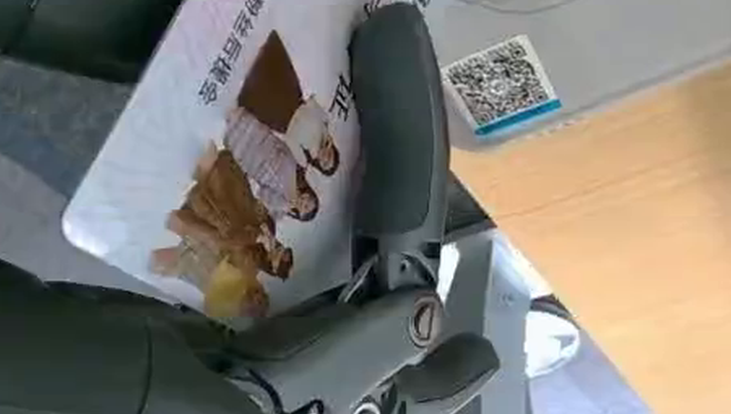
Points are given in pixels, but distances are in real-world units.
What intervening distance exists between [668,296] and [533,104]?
157mm

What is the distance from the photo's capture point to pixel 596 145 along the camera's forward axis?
223 mm

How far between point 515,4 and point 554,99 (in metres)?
0.030

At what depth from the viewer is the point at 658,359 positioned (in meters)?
0.330

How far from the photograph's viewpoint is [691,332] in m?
0.311

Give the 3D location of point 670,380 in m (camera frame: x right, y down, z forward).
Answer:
(0.150, 0.085, 0.347)

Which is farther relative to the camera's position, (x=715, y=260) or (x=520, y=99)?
(x=715, y=260)

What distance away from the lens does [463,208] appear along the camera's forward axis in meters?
1.306

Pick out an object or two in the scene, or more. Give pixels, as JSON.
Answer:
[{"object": "card", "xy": [257, 47]}]

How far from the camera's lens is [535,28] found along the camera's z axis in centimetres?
15.4

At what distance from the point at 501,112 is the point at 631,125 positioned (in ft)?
0.215

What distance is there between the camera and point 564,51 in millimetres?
158

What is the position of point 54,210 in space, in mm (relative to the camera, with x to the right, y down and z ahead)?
(-626, 5, 1425)

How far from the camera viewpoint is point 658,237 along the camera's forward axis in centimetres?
26.0

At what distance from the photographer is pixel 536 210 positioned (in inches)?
9.78

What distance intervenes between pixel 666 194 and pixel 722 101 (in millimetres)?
43

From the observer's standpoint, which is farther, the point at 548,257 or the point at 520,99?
the point at 548,257
